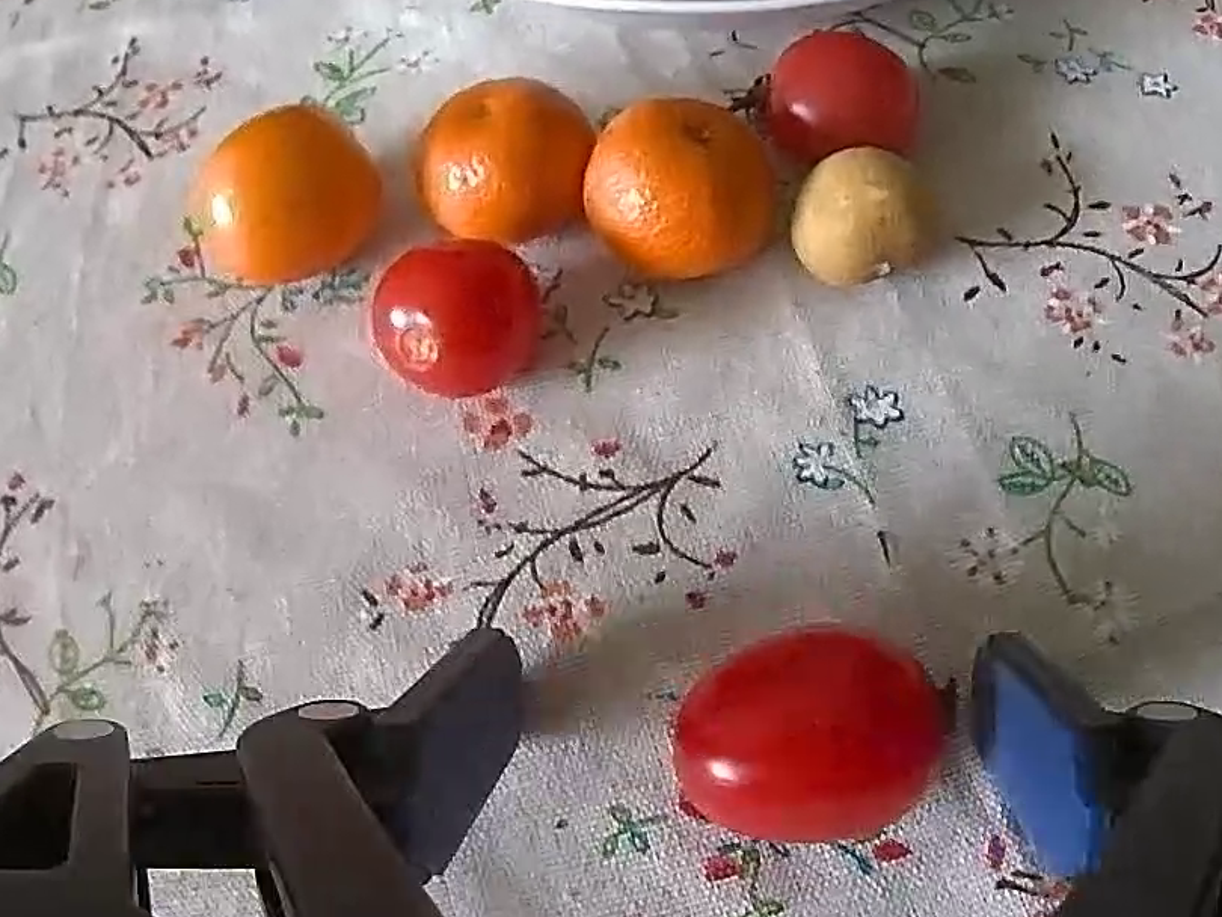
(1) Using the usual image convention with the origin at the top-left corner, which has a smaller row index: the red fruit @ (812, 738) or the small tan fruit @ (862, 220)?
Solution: the small tan fruit
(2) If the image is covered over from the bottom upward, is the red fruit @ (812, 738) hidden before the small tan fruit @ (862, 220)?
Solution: yes
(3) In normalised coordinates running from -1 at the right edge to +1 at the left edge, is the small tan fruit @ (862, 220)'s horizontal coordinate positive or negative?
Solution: negative
